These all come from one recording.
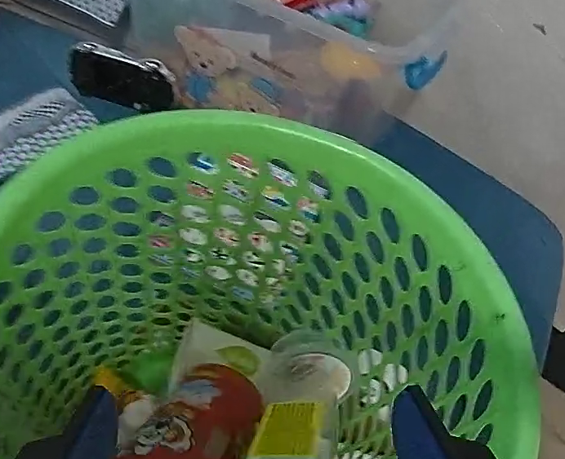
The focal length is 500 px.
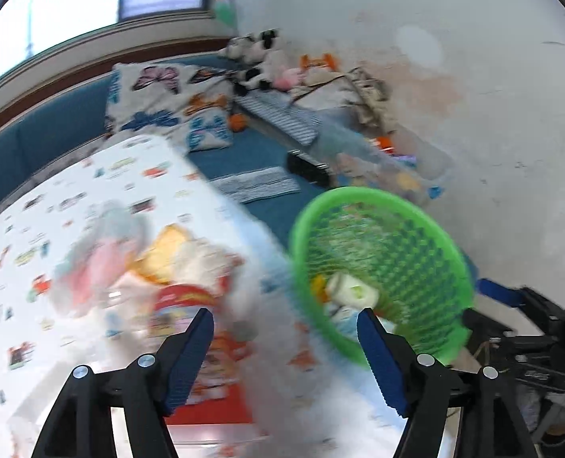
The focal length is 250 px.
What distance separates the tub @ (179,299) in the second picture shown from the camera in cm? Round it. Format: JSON {"estimate_cm": 15}
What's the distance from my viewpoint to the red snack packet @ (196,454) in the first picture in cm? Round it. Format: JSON {"estimate_cm": 24}
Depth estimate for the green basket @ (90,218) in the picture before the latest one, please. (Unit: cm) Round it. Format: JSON {"estimate_cm": 26}
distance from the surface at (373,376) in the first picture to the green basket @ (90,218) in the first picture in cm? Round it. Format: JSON {"estimate_cm": 21}
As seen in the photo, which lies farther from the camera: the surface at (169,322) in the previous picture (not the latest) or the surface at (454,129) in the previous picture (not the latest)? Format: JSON {"estimate": "surface at (454,129) in the previous picture (not the latest)"}
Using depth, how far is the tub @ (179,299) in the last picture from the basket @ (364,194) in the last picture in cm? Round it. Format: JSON {"estimate_cm": 29}
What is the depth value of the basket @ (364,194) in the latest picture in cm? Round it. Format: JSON {"estimate_cm": 35}
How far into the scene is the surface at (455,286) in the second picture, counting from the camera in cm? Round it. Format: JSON {"estimate_cm": 29}
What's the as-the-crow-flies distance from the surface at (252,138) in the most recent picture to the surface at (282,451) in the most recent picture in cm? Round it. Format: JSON {"estimate_cm": 109}
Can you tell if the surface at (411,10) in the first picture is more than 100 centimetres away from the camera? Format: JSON {"estimate": false}
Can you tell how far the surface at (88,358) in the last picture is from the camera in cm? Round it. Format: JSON {"estimate_cm": 15}
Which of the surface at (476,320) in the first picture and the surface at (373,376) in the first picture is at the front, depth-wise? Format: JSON {"estimate": "surface at (476,320) in the first picture"}
